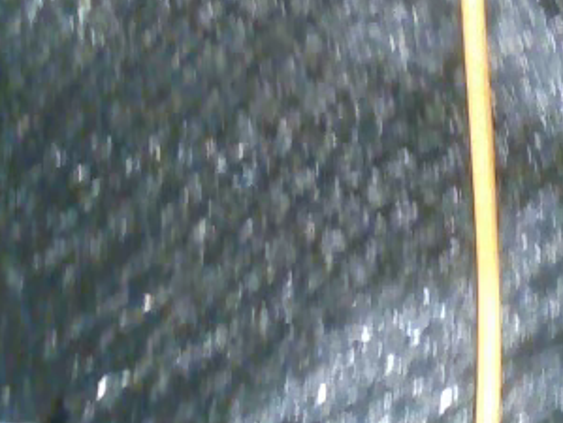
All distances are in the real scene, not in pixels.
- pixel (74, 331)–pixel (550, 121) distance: 13.2 cm
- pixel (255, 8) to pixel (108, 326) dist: 8.8 cm
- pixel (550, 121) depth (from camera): 28.7 cm
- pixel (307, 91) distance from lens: 28.8 cm
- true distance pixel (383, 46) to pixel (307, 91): 2.2 cm
